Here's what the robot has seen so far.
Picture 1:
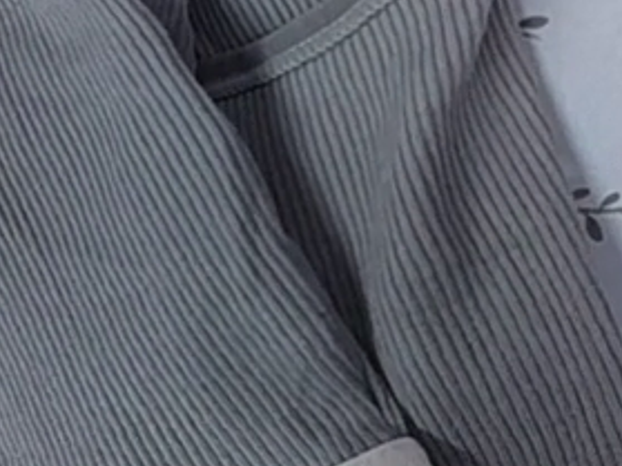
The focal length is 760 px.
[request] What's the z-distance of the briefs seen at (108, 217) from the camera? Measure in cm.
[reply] 11.6 cm
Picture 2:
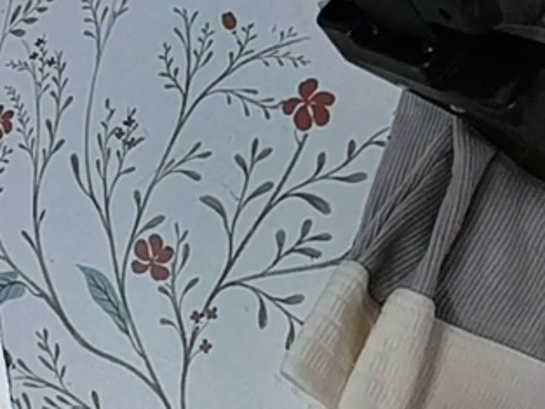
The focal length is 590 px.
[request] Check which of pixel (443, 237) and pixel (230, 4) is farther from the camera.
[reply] Pixel (230, 4)
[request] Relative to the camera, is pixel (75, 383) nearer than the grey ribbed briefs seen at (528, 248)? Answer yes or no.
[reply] No
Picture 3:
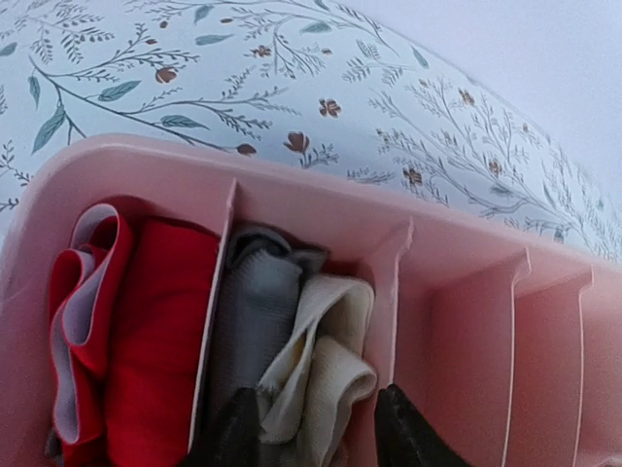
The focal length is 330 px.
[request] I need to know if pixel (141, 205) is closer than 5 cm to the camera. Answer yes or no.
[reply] No
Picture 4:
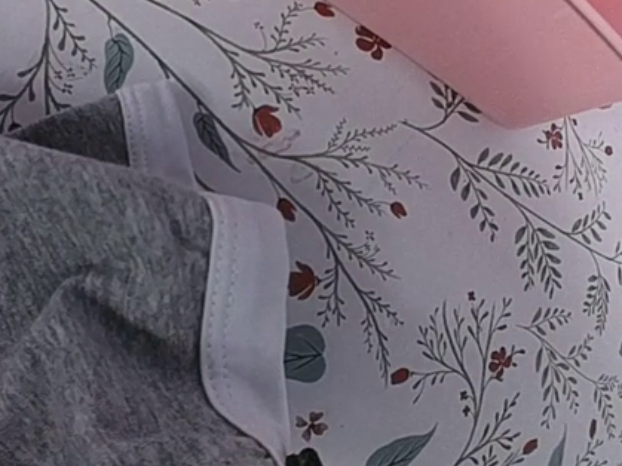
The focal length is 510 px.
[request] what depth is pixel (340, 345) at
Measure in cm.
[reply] 17.1 cm
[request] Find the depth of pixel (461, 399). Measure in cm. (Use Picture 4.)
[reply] 18.9 cm
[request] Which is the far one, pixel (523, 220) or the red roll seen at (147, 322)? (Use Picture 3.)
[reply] Pixel (523, 220)
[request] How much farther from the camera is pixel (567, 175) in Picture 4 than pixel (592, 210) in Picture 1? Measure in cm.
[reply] 13.2 cm
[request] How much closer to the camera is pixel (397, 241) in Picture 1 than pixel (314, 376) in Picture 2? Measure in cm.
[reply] 5.2 cm
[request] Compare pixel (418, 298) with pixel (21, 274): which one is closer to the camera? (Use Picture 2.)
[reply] Pixel (418, 298)
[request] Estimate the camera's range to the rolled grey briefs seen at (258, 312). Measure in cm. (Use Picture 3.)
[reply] 11.1 cm
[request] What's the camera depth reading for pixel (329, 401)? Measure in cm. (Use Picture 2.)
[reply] 15.2 cm
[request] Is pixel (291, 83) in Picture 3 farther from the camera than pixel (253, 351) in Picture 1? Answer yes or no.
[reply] Yes
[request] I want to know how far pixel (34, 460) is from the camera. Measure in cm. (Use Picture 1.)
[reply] 11.6 cm
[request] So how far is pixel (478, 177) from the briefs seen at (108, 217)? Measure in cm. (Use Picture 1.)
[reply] 5.7 cm
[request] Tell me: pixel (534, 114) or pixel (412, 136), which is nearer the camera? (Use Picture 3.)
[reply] Pixel (412, 136)
